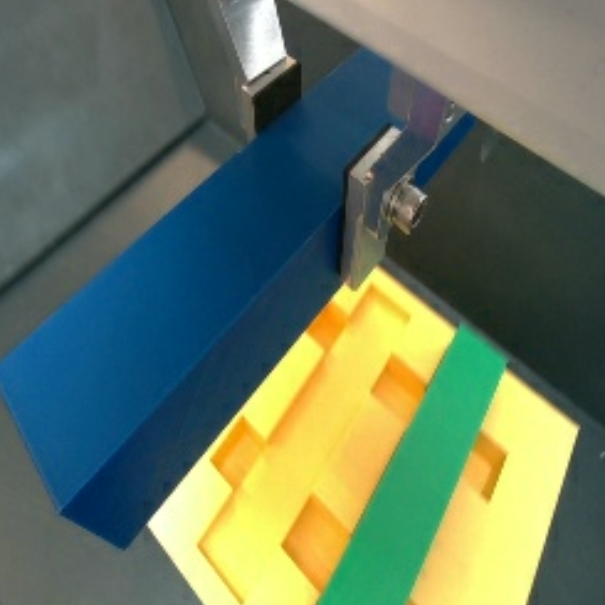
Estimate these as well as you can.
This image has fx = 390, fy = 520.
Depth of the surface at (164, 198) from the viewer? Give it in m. The camera is 0.434 m from the surface at (164, 198).
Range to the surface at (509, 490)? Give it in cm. 25.8 cm, roughly.
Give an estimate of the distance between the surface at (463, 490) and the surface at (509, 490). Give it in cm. Roughly 3.2 cm in a straight line.
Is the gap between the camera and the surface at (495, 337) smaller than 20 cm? no
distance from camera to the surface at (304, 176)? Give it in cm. Roughly 12.3 cm from the viewpoint.
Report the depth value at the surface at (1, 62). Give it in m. It's about 0.363 m away.
